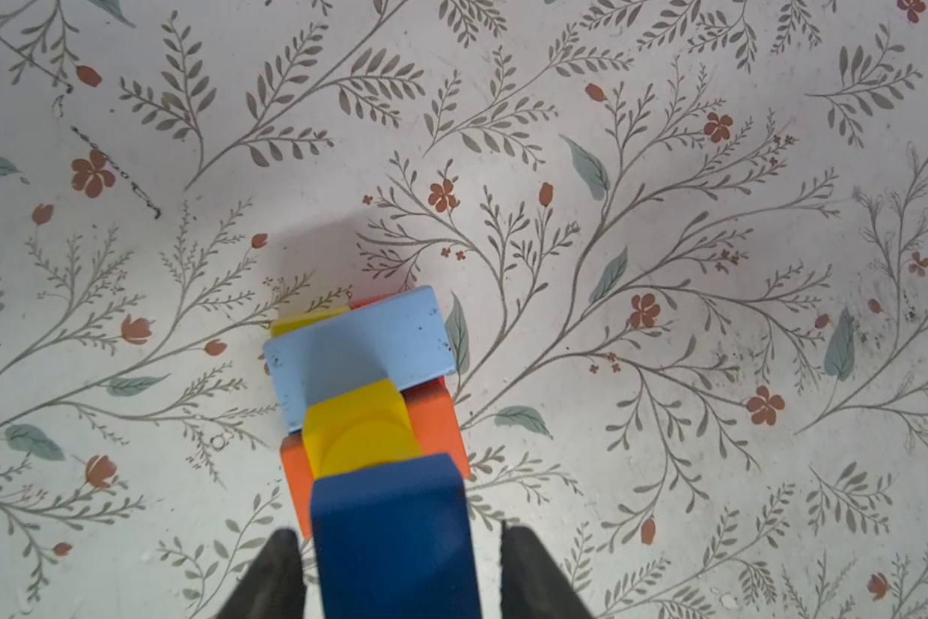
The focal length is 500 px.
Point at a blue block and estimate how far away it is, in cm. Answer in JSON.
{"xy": [387, 513], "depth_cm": 9.4}
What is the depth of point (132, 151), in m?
0.203
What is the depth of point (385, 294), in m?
0.217
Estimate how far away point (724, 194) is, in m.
0.240
